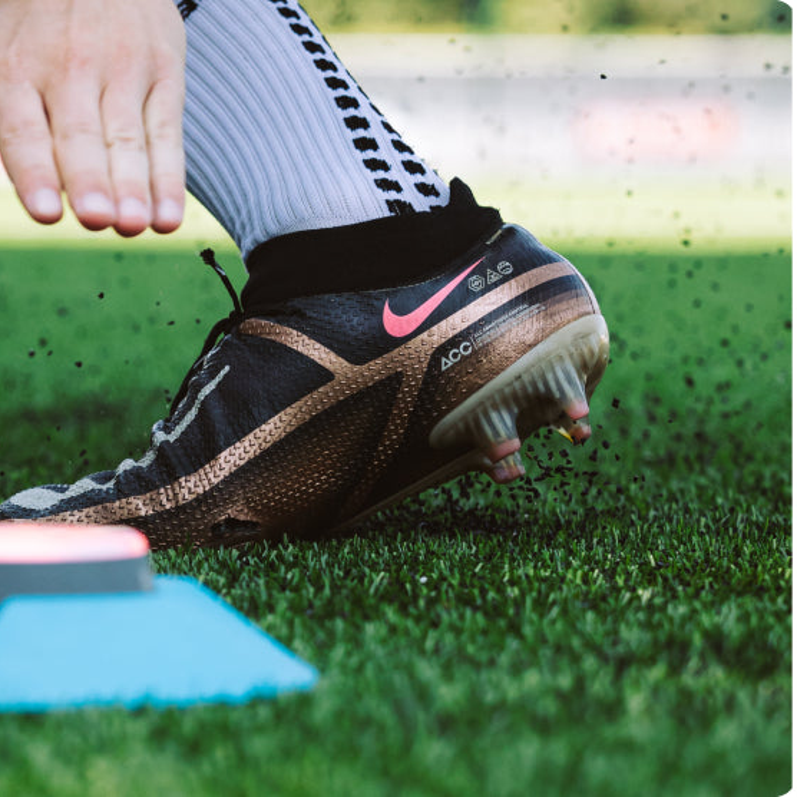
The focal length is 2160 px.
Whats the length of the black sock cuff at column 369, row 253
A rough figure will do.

4 inches

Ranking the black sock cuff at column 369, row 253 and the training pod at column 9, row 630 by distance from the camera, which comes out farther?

the black sock cuff

